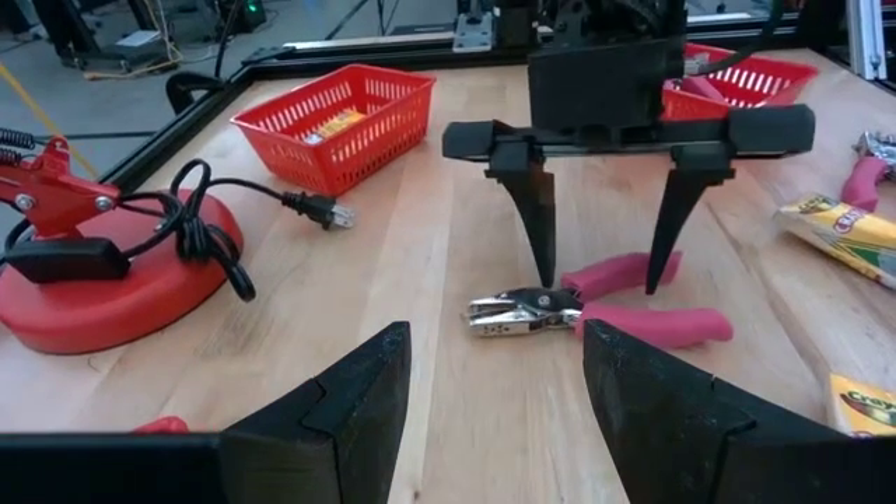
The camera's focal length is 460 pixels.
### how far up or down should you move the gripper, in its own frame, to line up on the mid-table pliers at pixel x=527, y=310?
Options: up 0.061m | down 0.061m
down 0.061m

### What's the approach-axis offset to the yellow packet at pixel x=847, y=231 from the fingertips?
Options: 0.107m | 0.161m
0.161m

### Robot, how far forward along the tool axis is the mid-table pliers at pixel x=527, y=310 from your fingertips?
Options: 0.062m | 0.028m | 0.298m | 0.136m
0.136m

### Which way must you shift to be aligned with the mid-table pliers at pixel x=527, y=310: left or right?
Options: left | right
right

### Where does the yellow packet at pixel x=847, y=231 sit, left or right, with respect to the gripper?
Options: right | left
right

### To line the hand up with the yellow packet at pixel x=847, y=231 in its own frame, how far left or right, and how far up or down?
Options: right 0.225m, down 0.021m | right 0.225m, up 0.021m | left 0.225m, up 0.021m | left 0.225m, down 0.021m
right 0.225m, down 0.021m

